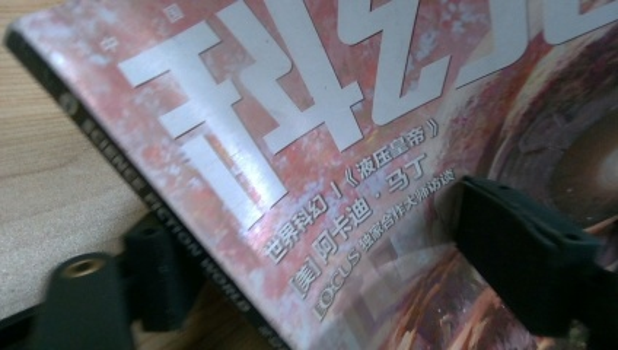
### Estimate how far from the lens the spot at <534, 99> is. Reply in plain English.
In camera coordinates, the spot at <534, 99> has a depth of 3.4 in.

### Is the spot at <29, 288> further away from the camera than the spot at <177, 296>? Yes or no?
yes

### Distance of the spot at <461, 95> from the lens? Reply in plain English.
In this image, the depth of the spot at <461, 95> is roughly 3.3 in.

